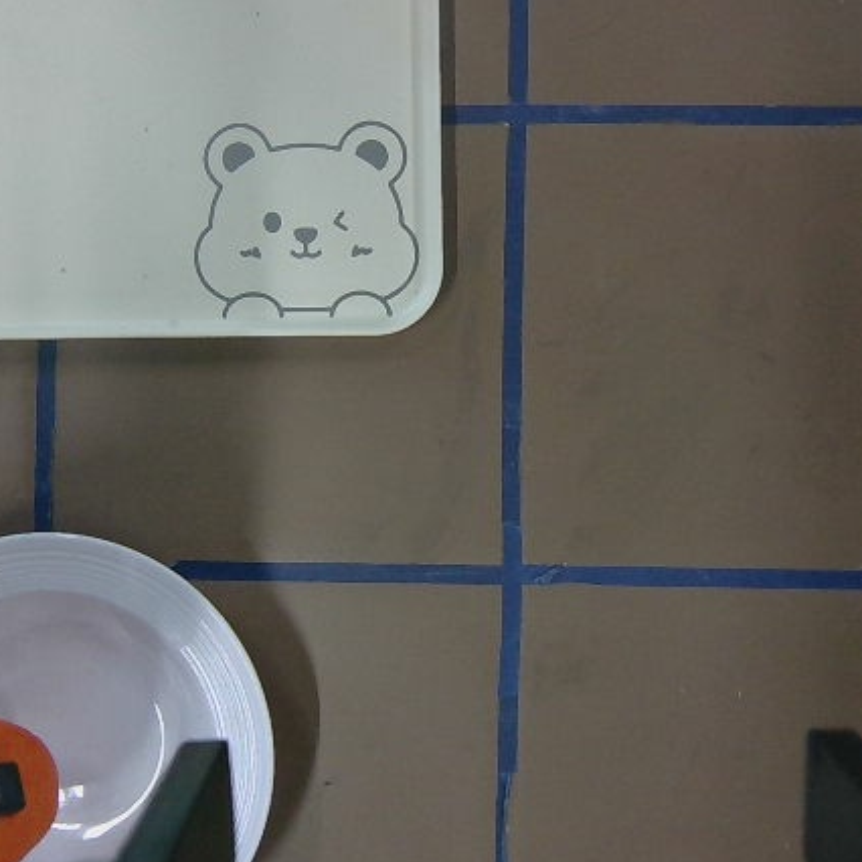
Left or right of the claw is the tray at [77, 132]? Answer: Left
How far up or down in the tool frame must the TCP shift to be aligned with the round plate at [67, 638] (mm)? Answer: Down 91 millimeters
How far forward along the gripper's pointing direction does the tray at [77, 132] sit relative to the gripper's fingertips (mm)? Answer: 353 millimeters
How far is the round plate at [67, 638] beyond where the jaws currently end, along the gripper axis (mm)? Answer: 312 millimeters
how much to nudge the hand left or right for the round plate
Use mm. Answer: Left 205 millimeters
